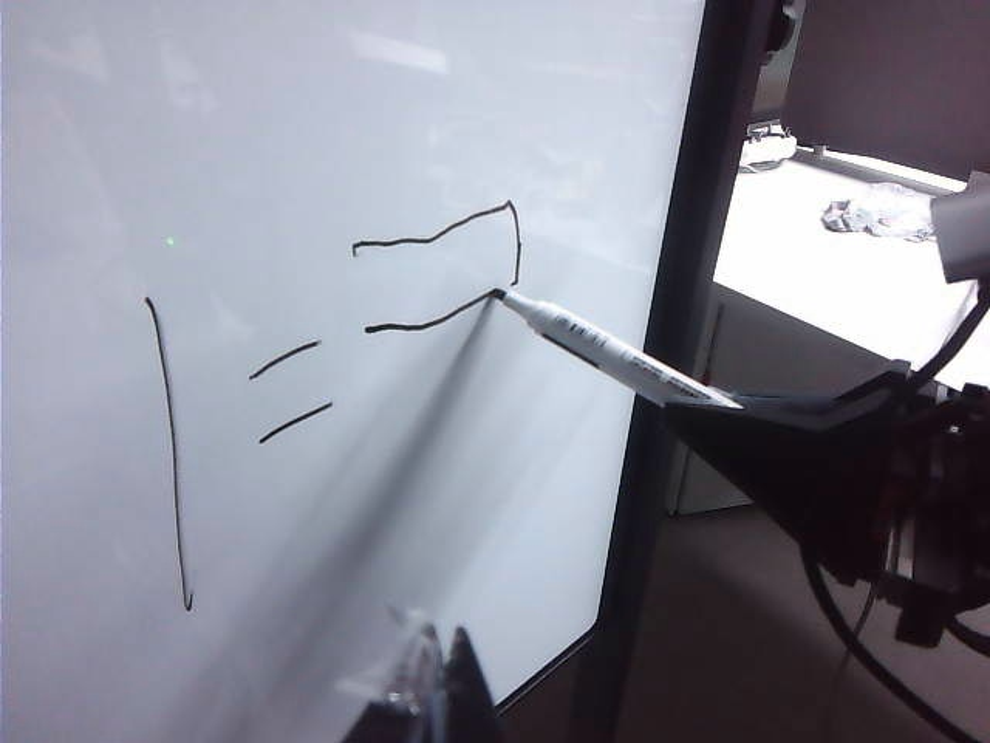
Estimate the left/right move needed to align the gripper with the whiteboard near (310, 511). A rough figure will do. Answer in a sentence.
=> Measured left/right from the fingertips, the whiteboard near (310, 511) sits 3 in to the left.
How far away does the whiteboard near (310, 511) sit from the point where this was shot? A rough figure will do. Answer in a sentence.
=> The z-distance from the camera to the whiteboard near (310, 511) is 11 in.
